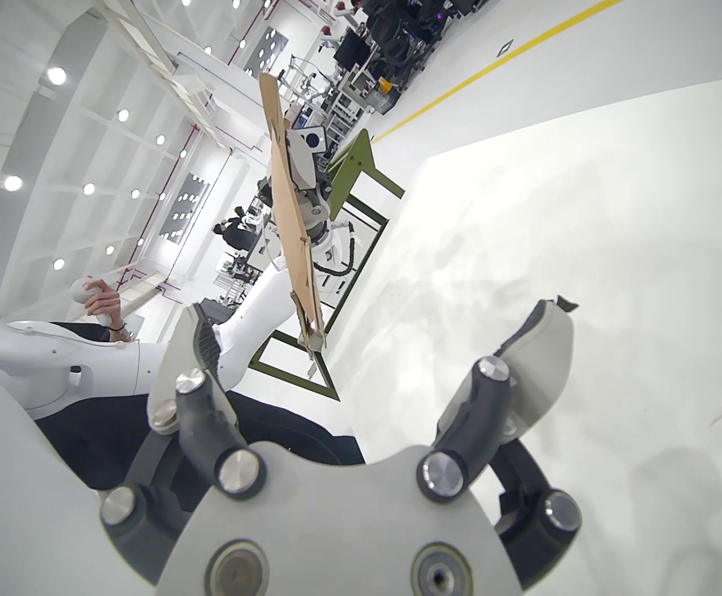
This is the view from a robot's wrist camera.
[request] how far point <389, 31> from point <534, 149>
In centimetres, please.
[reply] ~363.6 cm.
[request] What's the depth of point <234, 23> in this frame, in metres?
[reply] ~4.750 m.
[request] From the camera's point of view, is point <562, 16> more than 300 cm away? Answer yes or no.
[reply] No.
